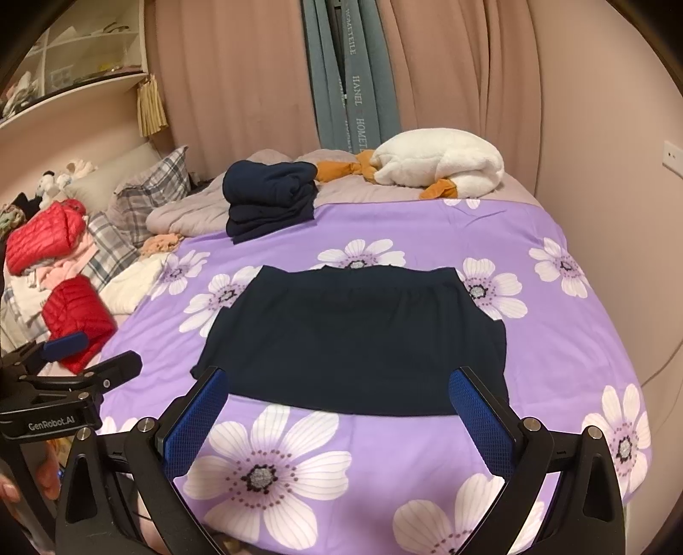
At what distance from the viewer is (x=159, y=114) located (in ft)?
3.376

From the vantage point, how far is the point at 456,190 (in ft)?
2.463

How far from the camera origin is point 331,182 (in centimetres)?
99.8

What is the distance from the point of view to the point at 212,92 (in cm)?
110.3

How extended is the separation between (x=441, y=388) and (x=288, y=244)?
59.1 cm

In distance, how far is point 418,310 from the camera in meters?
0.453

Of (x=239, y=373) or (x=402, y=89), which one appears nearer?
(x=239, y=373)

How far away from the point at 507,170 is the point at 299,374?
5.087 ft

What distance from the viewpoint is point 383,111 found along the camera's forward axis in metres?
1.146

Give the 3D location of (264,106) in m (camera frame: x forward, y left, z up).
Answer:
(1.185, 0.426, 1.060)

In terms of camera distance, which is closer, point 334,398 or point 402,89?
point 334,398

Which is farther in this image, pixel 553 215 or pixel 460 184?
pixel 553 215

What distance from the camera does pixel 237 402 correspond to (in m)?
0.387

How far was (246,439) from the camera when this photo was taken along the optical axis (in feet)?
1.100

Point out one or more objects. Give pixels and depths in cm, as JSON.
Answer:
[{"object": "dark navy garment", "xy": [354, 337], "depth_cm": 44.7}, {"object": "purple flowered bedspread", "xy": [384, 452], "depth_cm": 30.2}]

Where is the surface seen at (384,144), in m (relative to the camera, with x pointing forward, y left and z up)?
(0.845, -0.166, 0.538)

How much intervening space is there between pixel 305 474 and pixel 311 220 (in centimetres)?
70.0

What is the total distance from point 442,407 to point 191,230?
1.021m
